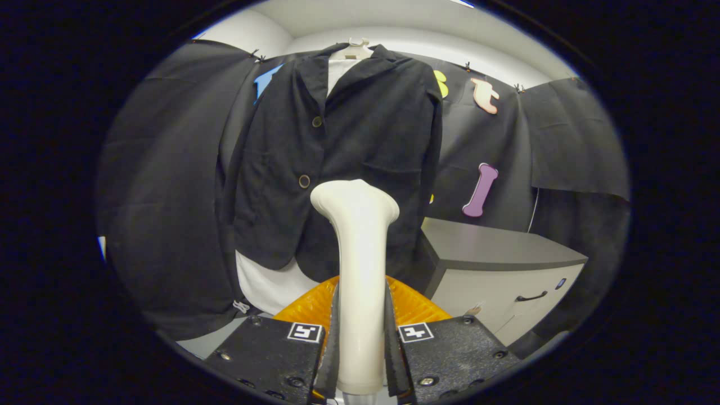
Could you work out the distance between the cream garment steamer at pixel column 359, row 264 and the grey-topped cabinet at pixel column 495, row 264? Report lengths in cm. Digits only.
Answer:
24.0
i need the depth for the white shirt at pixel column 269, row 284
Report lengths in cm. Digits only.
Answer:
29.9
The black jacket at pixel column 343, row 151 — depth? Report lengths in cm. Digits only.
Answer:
29.0
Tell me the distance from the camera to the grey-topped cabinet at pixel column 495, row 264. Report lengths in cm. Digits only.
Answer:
21.6
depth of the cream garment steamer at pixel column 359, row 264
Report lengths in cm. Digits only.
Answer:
12.0
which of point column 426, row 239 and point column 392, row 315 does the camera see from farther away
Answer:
point column 426, row 239
